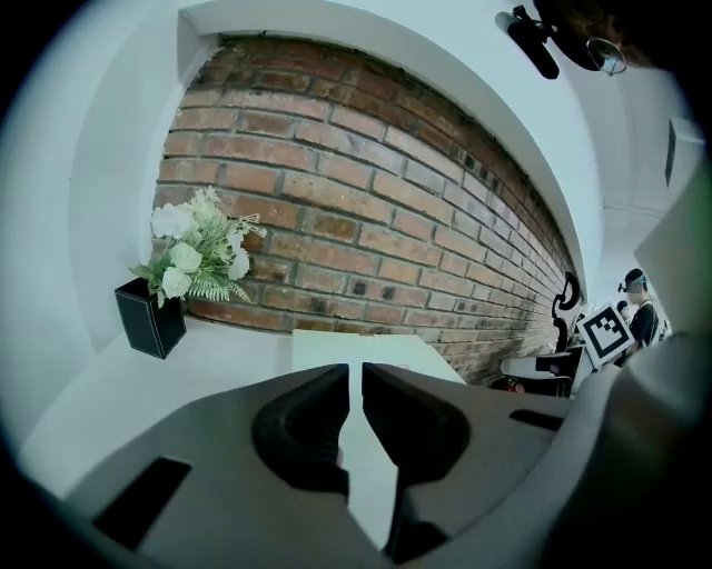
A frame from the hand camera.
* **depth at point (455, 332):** 55.5 cm
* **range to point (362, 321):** 43.0 cm
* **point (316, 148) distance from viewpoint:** 28.0 cm
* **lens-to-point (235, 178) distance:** 25.7 cm
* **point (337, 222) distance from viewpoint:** 33.9 cm
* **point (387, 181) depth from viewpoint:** 33.6 cm
